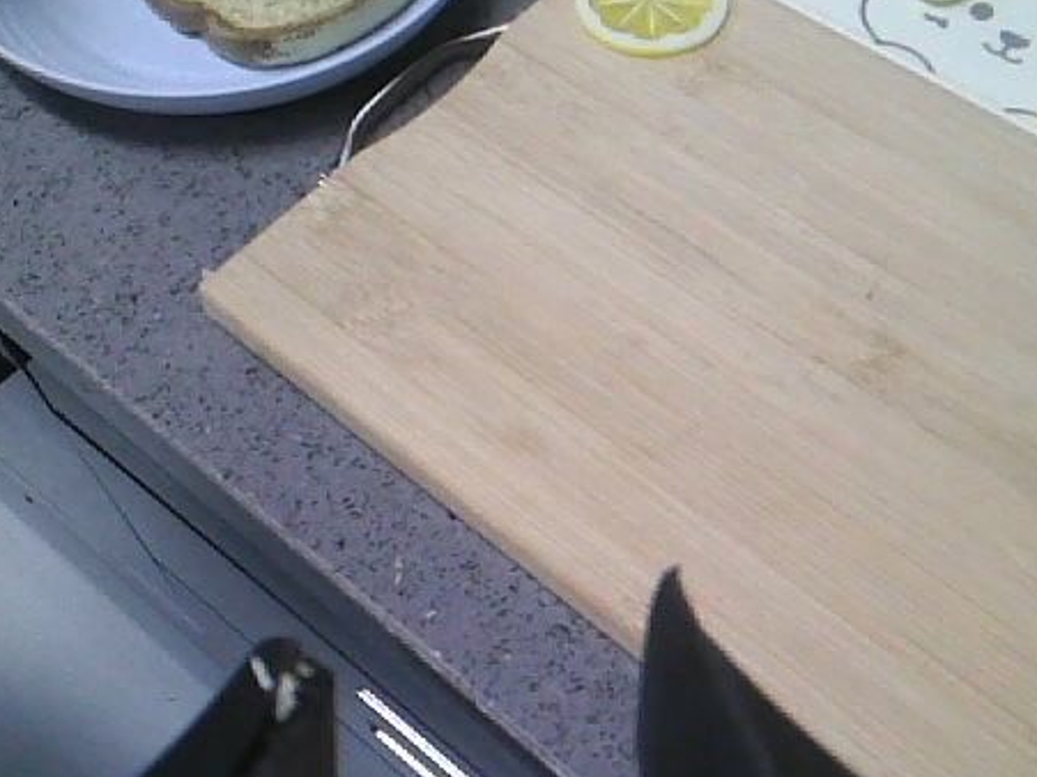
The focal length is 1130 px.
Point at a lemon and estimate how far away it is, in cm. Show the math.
Position in the image: (656, 3)
Endpoints: (575, 2), (727, 2)
Size in the image = 727 - 575 = 152 px
True size: about 5.7 cm
Distance = focal length * true size / size in the image = 1130 * 5.7 / 152 = 42.4 cm
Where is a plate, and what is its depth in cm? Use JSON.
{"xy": [54, 5], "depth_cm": 46.4}
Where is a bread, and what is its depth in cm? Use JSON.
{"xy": [297, 17], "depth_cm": 43.1}
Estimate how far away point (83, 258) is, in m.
0.403
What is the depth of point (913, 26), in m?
0.448
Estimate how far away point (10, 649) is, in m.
1.195
